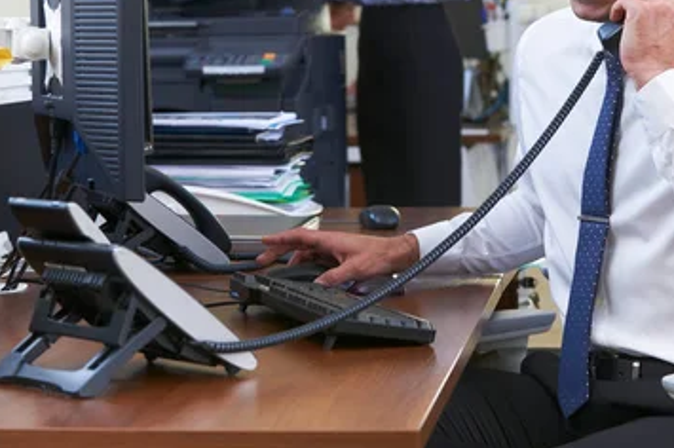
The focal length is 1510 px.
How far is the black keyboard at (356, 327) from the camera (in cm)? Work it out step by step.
Opposite edges: (233, 276), (428, 344)
True size ≈ 21.7 cm
Apparent size = √((428 - 233)² + (344 - 276)²) = 207 px
Distance = focal length · true size / apparent size = 1510 · 21.7 / 207 = 158.3 cm
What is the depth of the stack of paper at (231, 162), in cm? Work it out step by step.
Opposite edges: (150, 158), (309, 157)
True size ≈ 25.4 cm
Apparent size = √((309 - 150)² + (158 - 157)²) = 159 px
Distance = focal length · true size / apparent size = 1510 · 25.4 / 159 = 241.2 cm
